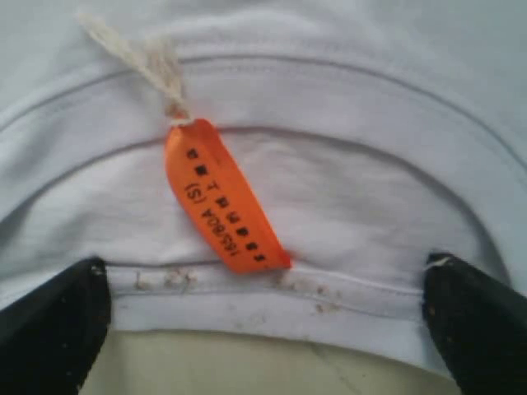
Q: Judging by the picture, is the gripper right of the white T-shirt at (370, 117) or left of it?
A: left
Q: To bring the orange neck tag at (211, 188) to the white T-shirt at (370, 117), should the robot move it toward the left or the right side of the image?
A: right
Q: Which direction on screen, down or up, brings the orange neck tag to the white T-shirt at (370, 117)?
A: up
